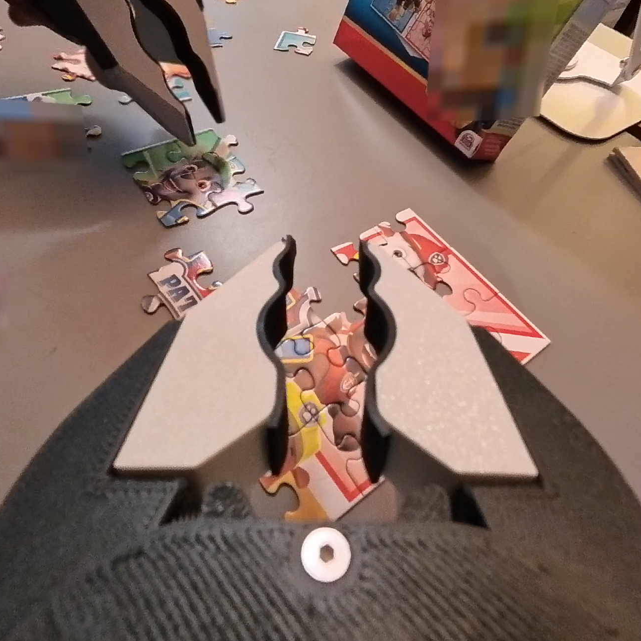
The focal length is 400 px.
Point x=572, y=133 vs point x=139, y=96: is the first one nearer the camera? no
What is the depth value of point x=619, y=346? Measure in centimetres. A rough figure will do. about 22cm
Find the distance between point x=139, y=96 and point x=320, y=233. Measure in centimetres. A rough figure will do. about 13cm
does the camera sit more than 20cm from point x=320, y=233 yes
